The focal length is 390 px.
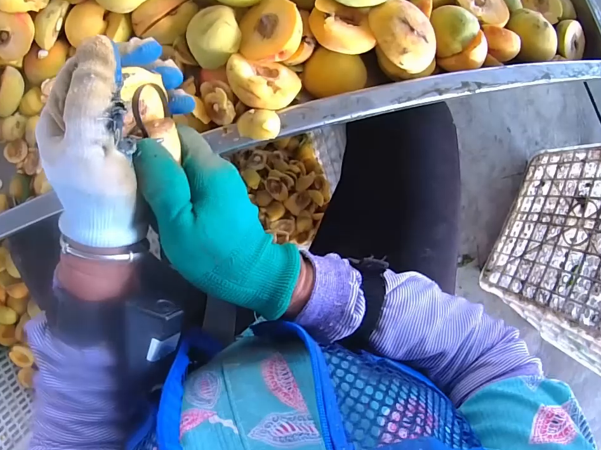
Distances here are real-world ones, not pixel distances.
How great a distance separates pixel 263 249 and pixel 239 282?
0.026 m

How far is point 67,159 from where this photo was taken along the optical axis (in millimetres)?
170

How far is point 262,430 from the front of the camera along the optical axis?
8.04 inches

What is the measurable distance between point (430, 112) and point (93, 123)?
1.206 feet

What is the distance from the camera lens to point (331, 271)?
10.13 inches

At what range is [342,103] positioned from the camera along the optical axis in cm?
31.5

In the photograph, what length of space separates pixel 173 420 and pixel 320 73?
0.982 feet

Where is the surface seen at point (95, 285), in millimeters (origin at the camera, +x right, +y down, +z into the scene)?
(-126, 37, 215)

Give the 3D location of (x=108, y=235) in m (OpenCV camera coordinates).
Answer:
(-0.108, 0.005, 0.202)

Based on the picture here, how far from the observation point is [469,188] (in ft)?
2.685

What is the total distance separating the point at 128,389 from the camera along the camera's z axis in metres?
0.229

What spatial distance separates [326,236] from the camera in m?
0.432

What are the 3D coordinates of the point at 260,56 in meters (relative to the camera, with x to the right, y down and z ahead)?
(-0.026, -0.140, 0.301)

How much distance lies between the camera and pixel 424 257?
39.3 centimetres

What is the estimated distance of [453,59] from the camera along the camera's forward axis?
0.334m
